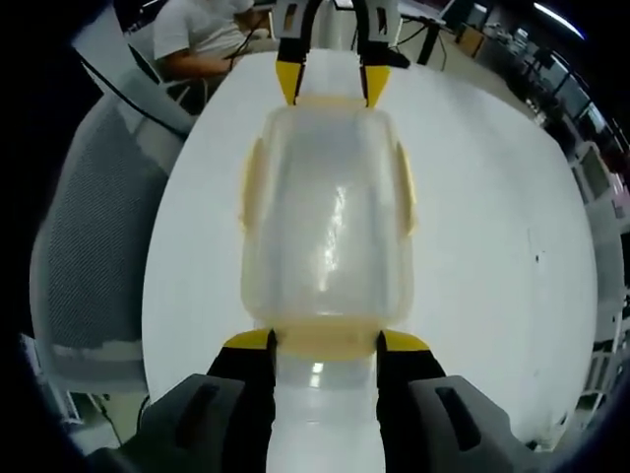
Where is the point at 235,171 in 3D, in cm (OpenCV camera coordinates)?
(-10.6, -8.3, 23.1)

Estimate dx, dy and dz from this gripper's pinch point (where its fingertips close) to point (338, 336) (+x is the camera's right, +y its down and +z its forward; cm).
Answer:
(-0.3, 0.0, -1.8)

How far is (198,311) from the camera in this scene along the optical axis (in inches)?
7.21

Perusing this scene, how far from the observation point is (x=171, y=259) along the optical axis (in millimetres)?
199

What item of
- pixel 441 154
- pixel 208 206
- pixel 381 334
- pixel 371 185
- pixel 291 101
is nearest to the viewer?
pixel 381 334

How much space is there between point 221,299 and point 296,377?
108 millimetres

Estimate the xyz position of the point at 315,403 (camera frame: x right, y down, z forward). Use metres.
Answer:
(-0.007, 0.161, 0.160)

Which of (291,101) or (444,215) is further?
(444,215)

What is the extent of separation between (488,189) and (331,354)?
309 millimetres

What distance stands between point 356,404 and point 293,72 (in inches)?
12.05

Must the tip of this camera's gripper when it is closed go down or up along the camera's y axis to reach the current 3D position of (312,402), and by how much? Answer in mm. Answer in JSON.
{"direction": "down", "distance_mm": 105}

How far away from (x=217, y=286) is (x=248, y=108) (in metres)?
0.266

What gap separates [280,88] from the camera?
28.4 cm

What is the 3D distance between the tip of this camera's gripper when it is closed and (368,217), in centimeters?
9.6

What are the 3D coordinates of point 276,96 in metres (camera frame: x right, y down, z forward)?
(-0.076, -0.235, 0.277)

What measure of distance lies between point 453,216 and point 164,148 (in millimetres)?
417

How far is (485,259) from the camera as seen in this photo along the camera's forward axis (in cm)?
20.3

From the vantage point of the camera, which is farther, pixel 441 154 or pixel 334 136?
pixel 441 154

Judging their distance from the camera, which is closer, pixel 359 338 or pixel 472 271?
pixel 359 338

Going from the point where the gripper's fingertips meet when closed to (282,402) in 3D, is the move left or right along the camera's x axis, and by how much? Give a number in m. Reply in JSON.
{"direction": "left", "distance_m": 0.052}

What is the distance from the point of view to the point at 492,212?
223mm

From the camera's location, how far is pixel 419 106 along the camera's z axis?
0.914ft

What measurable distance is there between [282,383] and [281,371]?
15mm

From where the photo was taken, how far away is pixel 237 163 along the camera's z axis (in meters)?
0.235

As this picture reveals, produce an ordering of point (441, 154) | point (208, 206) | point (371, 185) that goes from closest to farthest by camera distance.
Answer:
1. point (371, 185)
2. point (208, 206)
3. point (441, 154)

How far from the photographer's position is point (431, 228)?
0.699 feet

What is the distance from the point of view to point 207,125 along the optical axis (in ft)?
0.853
